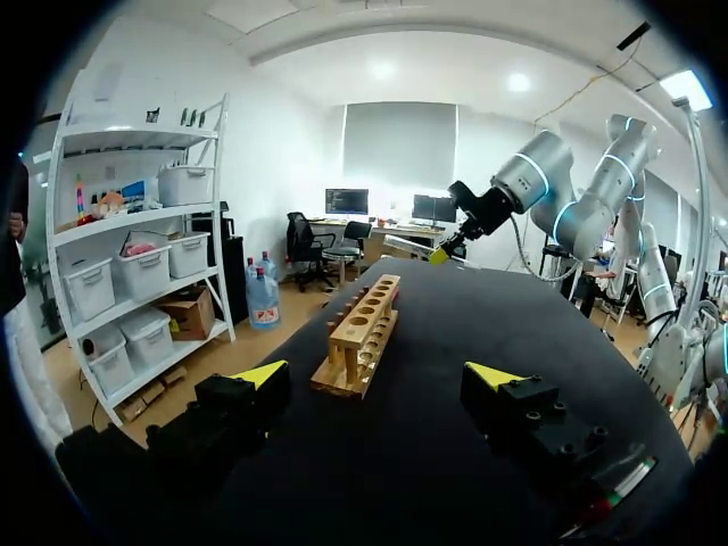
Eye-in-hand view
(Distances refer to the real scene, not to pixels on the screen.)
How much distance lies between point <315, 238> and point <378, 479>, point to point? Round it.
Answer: 10 feet
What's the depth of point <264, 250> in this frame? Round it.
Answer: 8 feet
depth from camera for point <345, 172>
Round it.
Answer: 9 feet
